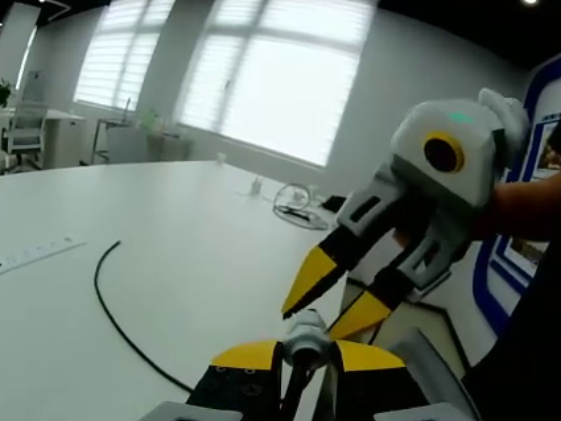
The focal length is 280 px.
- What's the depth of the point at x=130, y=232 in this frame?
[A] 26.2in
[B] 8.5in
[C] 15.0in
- A
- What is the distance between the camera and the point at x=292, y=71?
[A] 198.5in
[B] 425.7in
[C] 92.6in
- C
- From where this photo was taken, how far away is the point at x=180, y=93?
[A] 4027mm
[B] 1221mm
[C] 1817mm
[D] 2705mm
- D
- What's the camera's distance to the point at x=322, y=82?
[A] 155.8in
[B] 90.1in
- B
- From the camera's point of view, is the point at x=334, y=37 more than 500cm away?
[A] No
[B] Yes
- A
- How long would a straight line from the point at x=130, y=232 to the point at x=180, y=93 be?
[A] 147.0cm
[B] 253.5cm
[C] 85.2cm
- B
